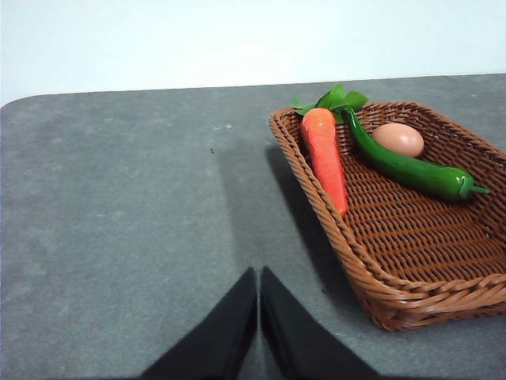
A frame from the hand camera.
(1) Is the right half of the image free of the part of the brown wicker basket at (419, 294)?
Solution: No.
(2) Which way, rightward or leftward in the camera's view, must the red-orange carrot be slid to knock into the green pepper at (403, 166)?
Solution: Rightward.
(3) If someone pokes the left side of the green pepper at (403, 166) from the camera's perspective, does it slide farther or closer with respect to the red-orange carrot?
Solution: Farther.
